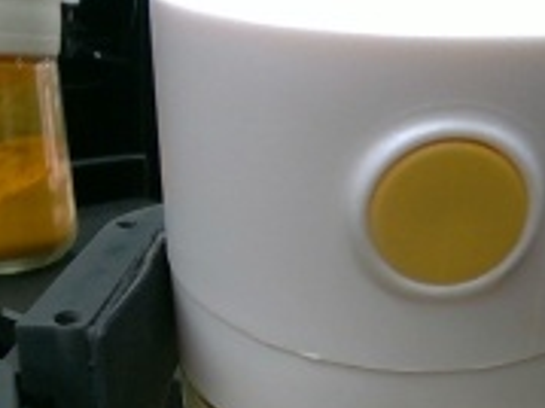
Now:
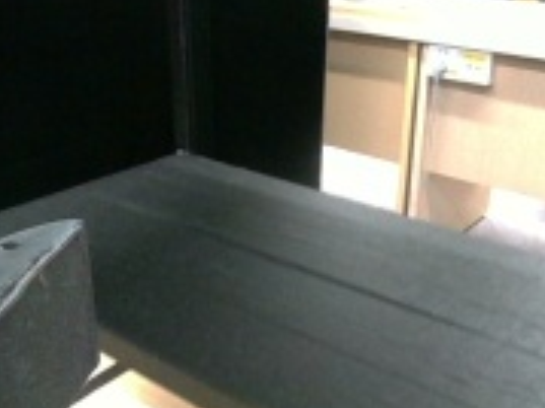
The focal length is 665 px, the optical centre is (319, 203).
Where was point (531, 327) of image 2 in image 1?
out of view
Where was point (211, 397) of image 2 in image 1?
out of view
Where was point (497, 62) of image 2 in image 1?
hidden
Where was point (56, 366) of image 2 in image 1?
on the gripper
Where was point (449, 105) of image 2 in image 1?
hidden
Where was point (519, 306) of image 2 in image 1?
out of view
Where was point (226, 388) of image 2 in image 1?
out of view
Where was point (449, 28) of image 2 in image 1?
hidden
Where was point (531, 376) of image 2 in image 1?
out of view
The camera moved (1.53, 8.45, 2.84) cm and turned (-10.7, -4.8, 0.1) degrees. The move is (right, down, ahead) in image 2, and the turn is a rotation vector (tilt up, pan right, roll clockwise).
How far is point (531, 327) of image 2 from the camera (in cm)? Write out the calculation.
In image 1: out of view, so can't triangulate
Estimated depth: about 26.2 cm
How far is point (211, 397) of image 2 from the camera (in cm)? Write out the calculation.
In image 1: out of view, so can't triangulate
Estimated depth: about 22.6 cm
